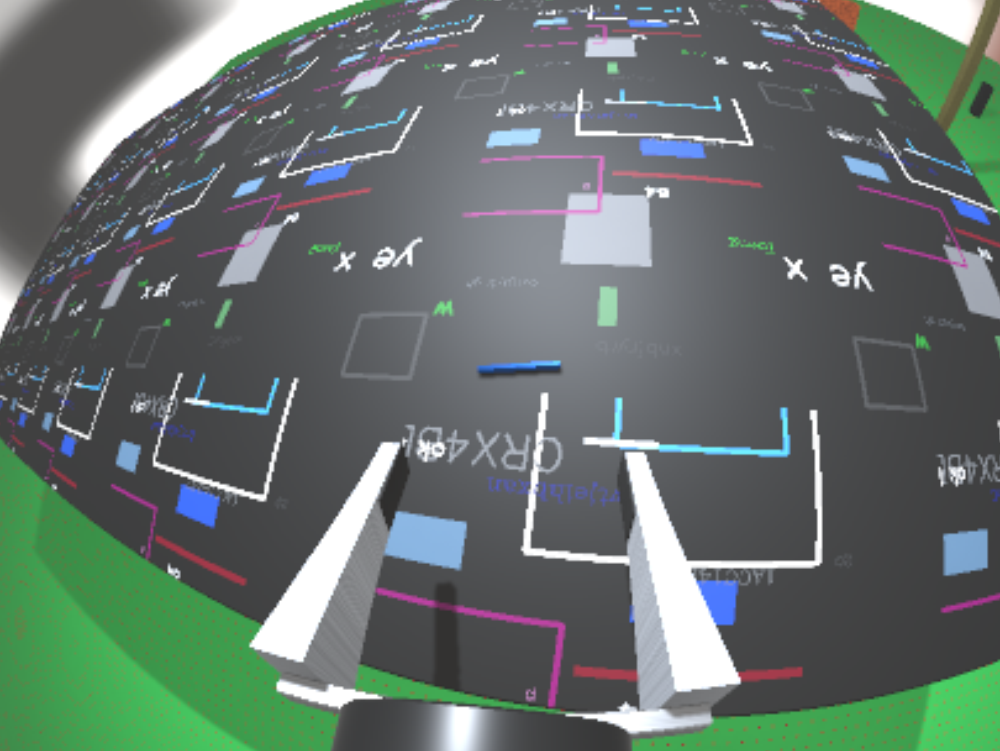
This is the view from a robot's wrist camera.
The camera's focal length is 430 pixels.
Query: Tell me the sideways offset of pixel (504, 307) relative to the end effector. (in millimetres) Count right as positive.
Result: -12
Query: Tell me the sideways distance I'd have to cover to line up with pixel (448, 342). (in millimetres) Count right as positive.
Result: -42
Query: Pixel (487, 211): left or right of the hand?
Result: left
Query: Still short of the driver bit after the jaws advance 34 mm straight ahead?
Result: yes
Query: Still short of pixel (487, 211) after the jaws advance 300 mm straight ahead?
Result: no
